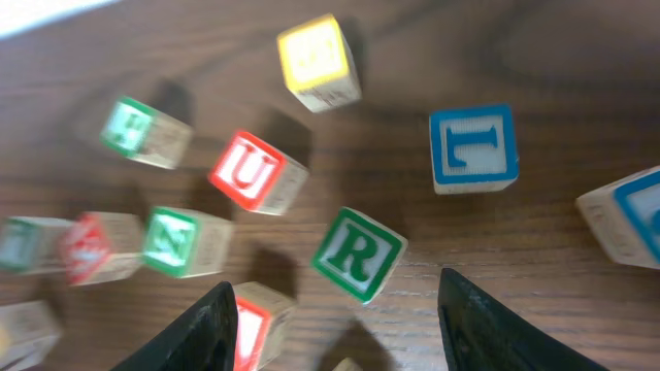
<question>If you slide a card upward over the picture from the bottom, which of the yellow-topped cube seen at (322, 81) or the green-lettered cube seen at (363, 247) disappears later?</question>
<answer>the yellow-topped cube</answer>
<question>Moving a pointer leftward across the image, is the green-lettered cube seen at (363, 247) reached after the white blue-L cube seen at (472, 134)?</question>
<answer>yes</answer>
<question>Suppose the robot picks up the yellow-topped cube seen at (322, 81), then the white blue-L cube seen at (472, 134). Which way does its hand move between the picks, right or left?</question>
<answer>right</answer>
<question>Suppose the wrist-camera picture is spun 180 degrees. Of the green-lettered cube seen at (363, 247) or the white blue-L cube seen at (472, 134), which ends up closer to the image's top?</question>
<answer>the green-lettered cube</answer>
